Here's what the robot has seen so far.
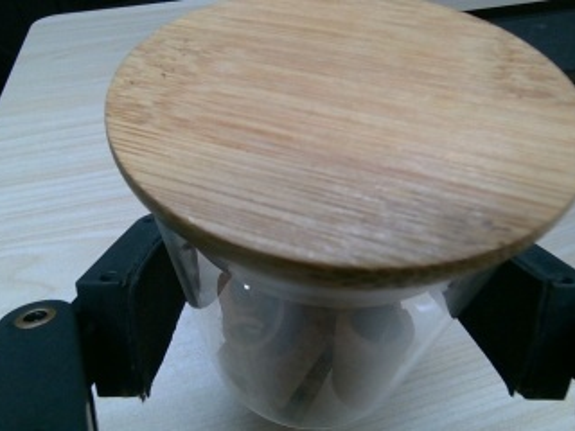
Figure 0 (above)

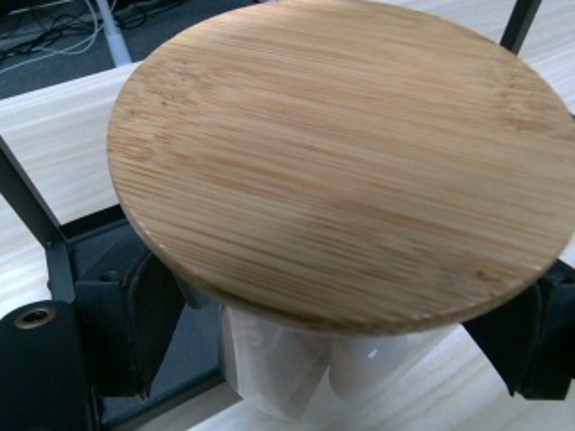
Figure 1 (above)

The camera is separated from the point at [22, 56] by 165.9 cm.
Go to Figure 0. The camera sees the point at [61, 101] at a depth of 28.2 cm.
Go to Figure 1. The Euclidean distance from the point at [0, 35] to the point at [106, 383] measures 224.4 cm.
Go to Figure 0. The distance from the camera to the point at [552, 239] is 19.4 cm.
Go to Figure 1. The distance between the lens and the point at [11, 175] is 15.1 cm.
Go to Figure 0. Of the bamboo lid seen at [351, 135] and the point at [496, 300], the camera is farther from the point at [496, 300].
